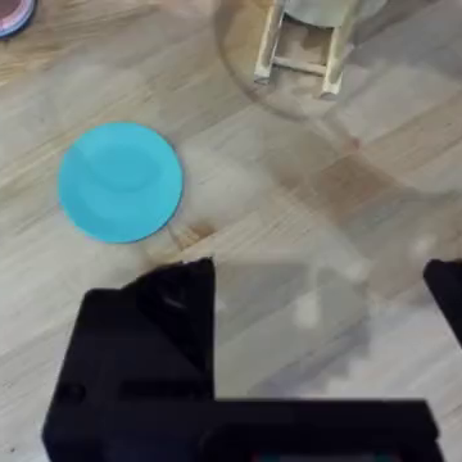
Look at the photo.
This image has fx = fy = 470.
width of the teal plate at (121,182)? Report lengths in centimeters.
11.5 centimeters
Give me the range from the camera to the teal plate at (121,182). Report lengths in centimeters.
43.7 centimeters
